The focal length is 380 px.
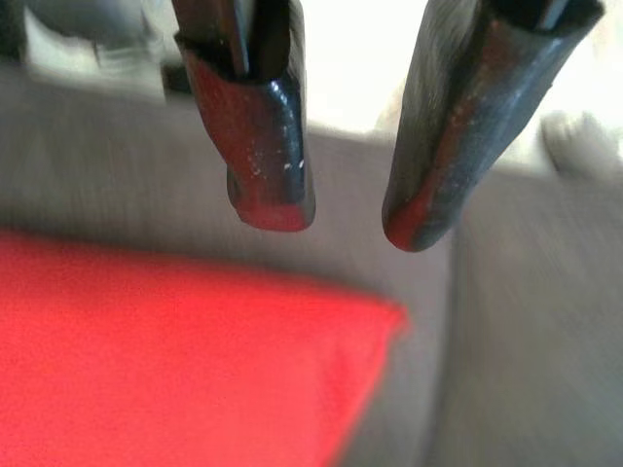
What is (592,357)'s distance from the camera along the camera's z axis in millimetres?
323

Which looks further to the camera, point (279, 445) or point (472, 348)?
point (472, 348)

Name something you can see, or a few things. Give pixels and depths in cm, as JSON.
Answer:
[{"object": "red pillow", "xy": [174, 360], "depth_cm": 24.4}]

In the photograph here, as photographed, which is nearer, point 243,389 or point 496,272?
point 243,389

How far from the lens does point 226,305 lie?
0.255 meters

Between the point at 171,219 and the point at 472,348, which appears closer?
the point at 171,219

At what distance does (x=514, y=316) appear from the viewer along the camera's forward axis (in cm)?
32.0

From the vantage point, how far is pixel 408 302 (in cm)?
30.4

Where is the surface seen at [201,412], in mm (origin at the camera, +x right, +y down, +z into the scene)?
(-74, 113, 251)

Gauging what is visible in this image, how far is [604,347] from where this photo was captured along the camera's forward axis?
323 millimetres

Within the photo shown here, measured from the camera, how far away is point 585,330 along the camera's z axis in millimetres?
321

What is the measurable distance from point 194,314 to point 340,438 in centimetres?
15.3

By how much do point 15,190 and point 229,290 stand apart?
147 millimetres

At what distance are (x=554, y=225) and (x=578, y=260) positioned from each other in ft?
0.116

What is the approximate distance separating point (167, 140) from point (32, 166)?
8.4 cm

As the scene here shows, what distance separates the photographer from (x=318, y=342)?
276mm

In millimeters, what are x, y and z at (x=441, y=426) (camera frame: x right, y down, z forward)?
(109, 161, 329)

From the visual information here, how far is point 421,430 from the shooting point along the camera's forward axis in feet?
1.062
